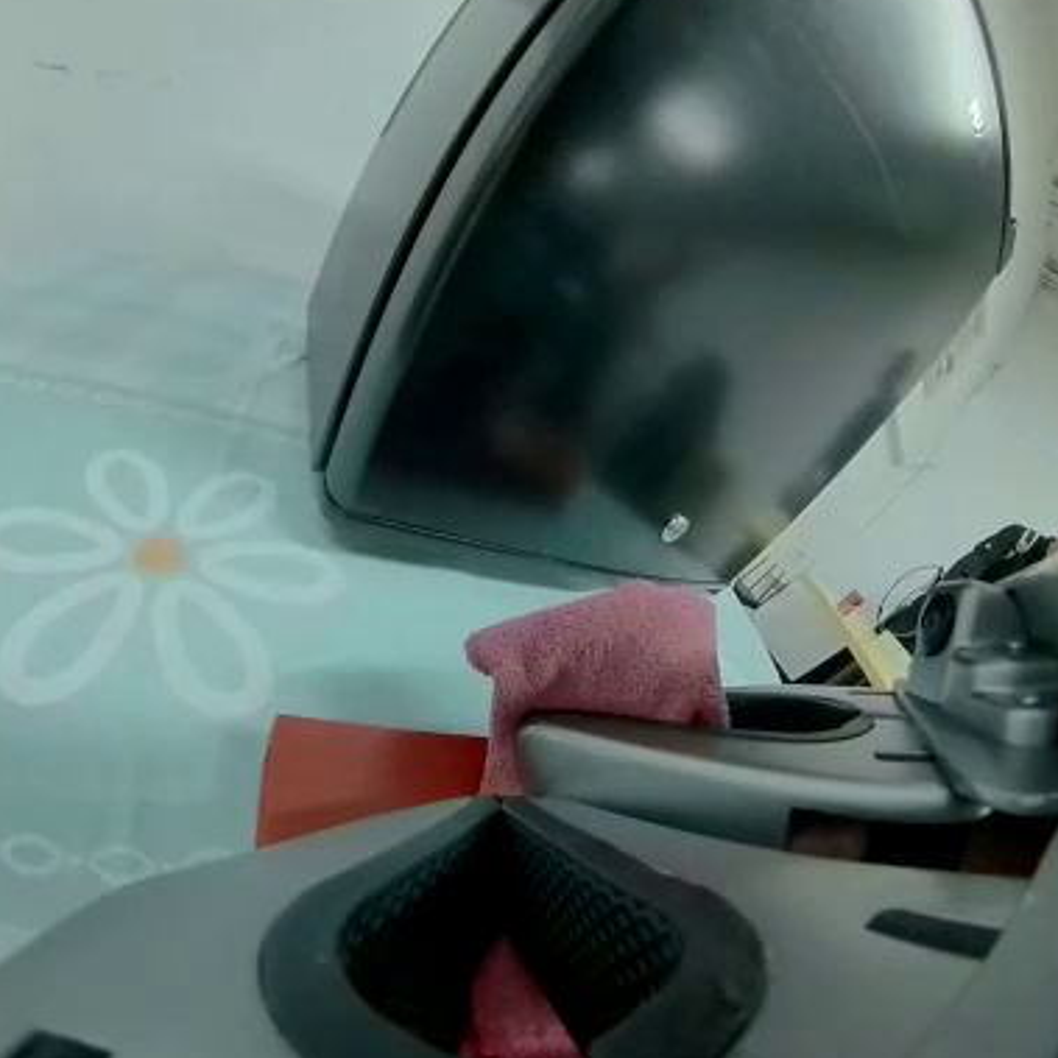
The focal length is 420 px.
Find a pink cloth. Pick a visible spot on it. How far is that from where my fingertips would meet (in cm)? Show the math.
Where the fingertips would meet: at (528, 778), depth ≈ 11.0 cm
Pink cloth: at (635, 651), depth ≈ 9.9 cm
Forward = object depth − fingertip depth = 9.9 − 11.0 = -1.1 cm
Right of the fingertips ≈ 2.5 cm
Down from the fingertips ≈ -3.7 cm
Total distance = √(forward² + right² + down²) = √((-1.1)² + 2.5² + (-3.7)²) = 4.6 cm
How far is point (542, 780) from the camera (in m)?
0.099
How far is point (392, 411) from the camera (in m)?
0.153
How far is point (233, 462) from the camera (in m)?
0.207
